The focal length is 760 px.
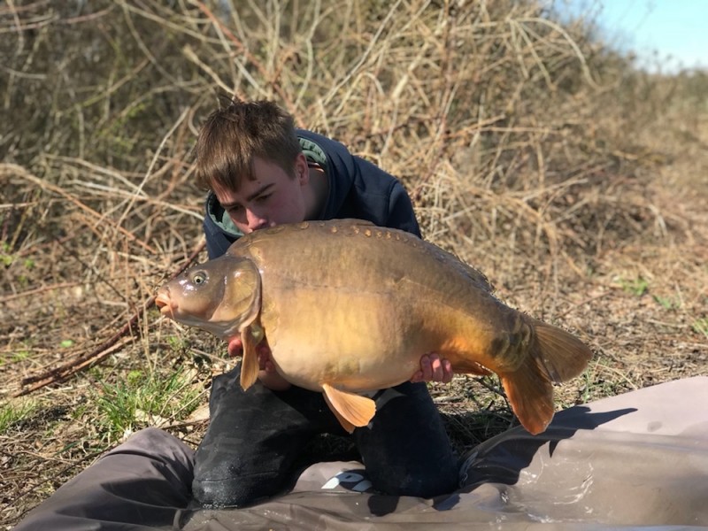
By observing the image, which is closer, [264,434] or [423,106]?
[264,434]

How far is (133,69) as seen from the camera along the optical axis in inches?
223

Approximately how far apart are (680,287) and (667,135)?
4.39 metres

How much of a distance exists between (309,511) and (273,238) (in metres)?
0.71

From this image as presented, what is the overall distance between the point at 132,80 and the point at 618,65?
14.7 ft

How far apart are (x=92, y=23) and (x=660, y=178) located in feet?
15.2

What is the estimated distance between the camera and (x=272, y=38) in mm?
4613

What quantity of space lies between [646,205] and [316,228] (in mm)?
3717

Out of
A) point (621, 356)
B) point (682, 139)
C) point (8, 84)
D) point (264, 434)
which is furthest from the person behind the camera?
point (682, 139)

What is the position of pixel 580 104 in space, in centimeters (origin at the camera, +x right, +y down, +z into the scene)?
(158, -113, 534)

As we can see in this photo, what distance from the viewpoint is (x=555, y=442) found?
2.04 metres

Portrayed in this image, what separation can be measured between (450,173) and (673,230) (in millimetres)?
1902

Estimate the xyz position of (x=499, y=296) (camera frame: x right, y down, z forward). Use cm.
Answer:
(68, 14, 357)

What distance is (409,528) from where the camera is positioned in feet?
5.74

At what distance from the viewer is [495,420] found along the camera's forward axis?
243cm

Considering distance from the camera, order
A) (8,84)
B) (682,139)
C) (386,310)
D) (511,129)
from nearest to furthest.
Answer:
(386,310) < (511,129) < (8,84) < (682,139)

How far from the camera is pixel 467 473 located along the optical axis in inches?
82.2

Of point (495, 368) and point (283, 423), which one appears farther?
point (283, 423)

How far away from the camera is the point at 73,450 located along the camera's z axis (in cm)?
234

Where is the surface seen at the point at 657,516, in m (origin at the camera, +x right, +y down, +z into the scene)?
(0.72, 0.59, 1.80)

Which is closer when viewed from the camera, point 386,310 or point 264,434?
point 386,310

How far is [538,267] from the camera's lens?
4.12m

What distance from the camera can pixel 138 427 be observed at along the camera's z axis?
246 centimetres
